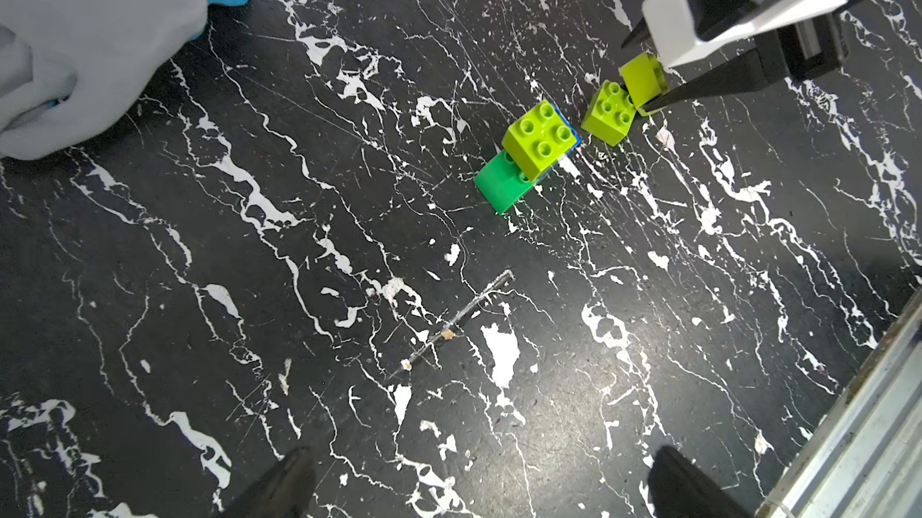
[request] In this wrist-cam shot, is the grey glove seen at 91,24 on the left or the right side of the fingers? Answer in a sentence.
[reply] Pretty sure it's left.
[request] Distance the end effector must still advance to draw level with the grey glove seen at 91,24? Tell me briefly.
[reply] About 0.175 m.
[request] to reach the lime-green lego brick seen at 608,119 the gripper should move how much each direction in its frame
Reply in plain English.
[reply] 0.093 m right, 0.066 m up and 0.220 m forward from the fingertips.
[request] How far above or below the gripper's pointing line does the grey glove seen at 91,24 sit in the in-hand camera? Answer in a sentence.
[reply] Moving 0.117 m up aligns it.
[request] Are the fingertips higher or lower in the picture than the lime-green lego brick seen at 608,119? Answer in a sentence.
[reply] In the picture, the fingertips appear lower than the lime-green lego brick seen at 608,119.
